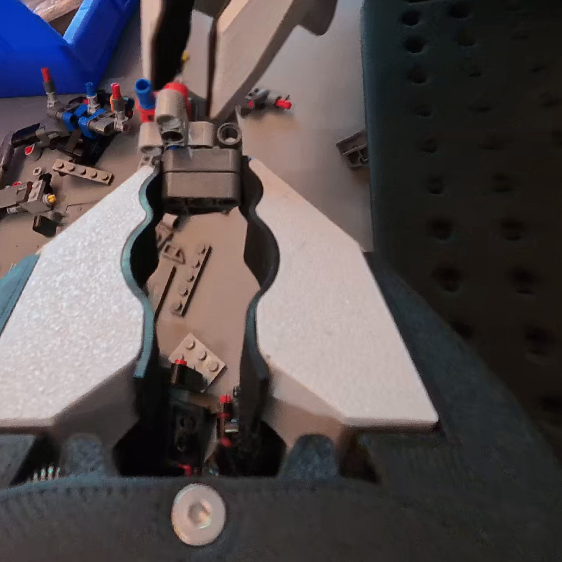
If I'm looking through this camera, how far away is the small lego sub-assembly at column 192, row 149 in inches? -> ~4.7 in.
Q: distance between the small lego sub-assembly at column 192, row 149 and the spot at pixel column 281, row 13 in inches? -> ~1.8 in.
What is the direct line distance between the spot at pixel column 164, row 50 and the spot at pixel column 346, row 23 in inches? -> ~7.6 in.
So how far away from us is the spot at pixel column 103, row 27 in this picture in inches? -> ~10.8 in.
